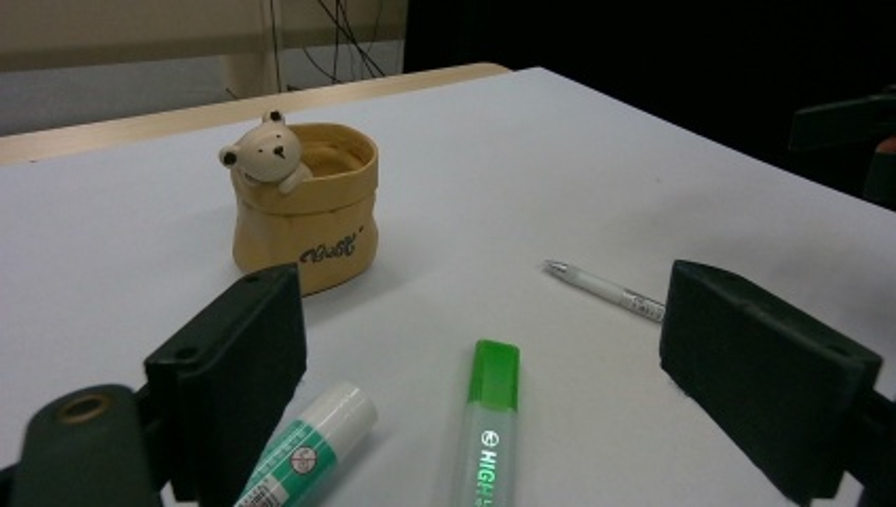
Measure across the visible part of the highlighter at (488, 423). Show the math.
True size ≈ 2.3 cm
Edges: (463, 422), (514, 425)
Size in pixels = sqrt((514 - 463)^2 + (425 - 422)^2) = 51 px
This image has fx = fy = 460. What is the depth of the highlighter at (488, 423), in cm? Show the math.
Depth = focal length * true size / size in pixels = 460 * 2.3 / 51 = 20.7 cm
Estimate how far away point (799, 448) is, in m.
0.067
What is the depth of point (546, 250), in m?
0.336
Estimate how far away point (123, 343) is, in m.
0.228
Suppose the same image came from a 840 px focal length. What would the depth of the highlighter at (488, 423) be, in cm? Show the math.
Depth = focal length * true size / size in pixels = 840 * 2.3 / 51 = 37.9 cm
